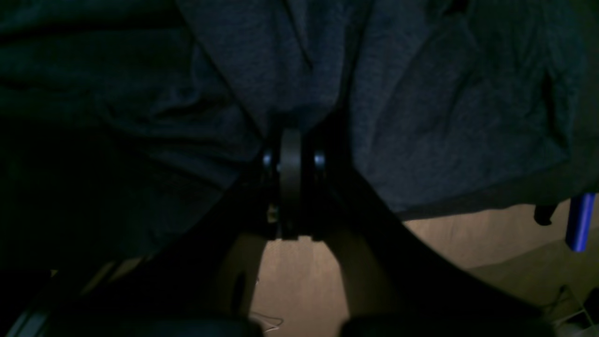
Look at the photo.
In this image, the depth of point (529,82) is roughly 0.148 m.
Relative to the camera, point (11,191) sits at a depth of 0.136 m.
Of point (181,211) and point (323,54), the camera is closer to point (323,54).
